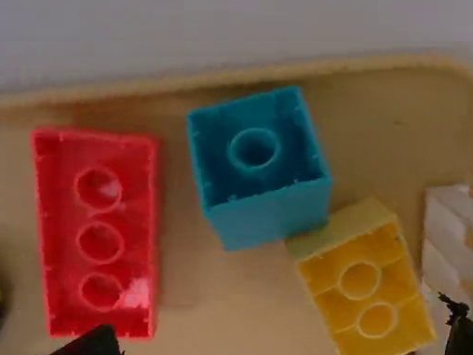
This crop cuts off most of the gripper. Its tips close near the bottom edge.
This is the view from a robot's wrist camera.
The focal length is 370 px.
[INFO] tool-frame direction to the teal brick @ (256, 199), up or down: Up.
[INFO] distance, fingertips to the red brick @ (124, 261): 5.6 centimetres.
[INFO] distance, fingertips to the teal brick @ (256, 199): 3.7 centimetres.
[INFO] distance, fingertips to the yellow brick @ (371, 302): 3.4 centimetres.
